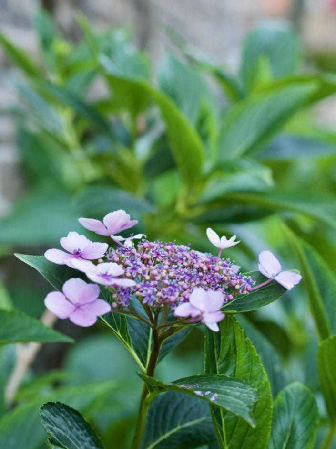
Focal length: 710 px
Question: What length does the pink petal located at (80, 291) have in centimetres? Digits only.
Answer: 1.6

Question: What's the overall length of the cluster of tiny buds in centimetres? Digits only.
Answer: 6.8

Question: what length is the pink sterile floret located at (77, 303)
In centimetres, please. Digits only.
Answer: 2.9

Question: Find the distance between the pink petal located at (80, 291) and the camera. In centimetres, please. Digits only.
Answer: 31.5

